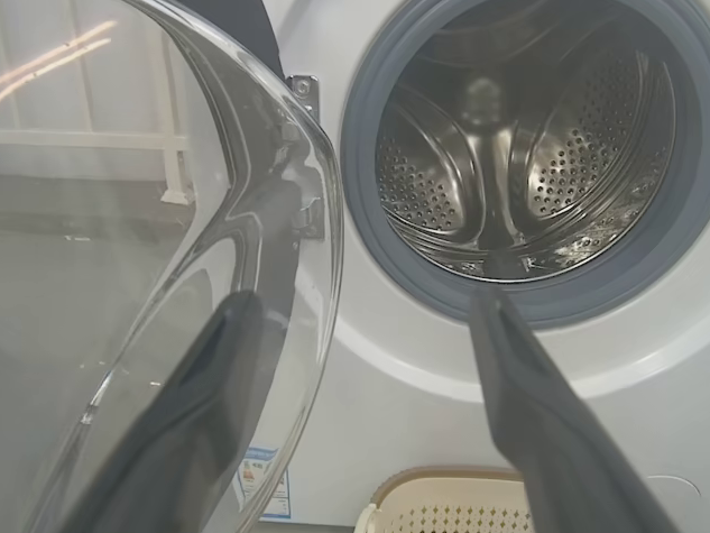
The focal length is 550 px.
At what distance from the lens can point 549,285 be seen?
0.536m

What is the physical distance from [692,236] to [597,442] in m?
0.476

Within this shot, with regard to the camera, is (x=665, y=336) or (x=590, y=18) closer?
(x=590, y=18)

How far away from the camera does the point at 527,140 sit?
47.9 centimetres

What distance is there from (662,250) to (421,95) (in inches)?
9.98

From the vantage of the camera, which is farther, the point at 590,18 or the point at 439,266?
the point at 439,266

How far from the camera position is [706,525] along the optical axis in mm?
626

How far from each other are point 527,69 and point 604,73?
0.061 meters

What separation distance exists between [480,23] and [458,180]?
138mm

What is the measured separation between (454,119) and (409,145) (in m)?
0.045

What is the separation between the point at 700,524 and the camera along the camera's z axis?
0.625 meters

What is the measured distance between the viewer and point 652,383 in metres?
0.535

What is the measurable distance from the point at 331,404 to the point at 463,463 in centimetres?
15.6

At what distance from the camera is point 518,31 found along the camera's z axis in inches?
16.83

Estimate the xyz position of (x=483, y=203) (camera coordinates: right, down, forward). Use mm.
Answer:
(117, -58, 511)

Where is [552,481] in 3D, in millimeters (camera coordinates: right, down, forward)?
(26, 29, 78)

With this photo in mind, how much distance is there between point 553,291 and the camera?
53.6 centimetres

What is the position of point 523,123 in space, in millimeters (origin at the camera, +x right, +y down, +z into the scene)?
(144, -124, 471)

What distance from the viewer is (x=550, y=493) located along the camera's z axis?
0.258ft

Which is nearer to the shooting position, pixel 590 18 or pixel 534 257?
pixel 590 18

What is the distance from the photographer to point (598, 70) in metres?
0.433
